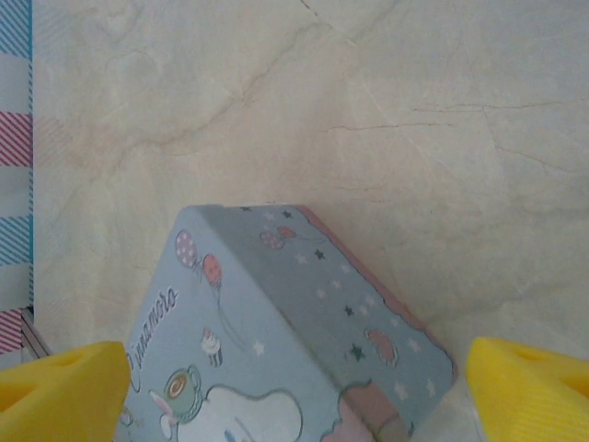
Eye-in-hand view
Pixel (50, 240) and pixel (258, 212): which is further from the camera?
Pixel (50, 240)

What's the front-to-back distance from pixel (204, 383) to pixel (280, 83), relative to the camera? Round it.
2 inches

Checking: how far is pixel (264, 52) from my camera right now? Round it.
9 inches

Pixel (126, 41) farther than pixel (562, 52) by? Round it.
8 inches

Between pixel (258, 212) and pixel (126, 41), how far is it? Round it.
11 inches

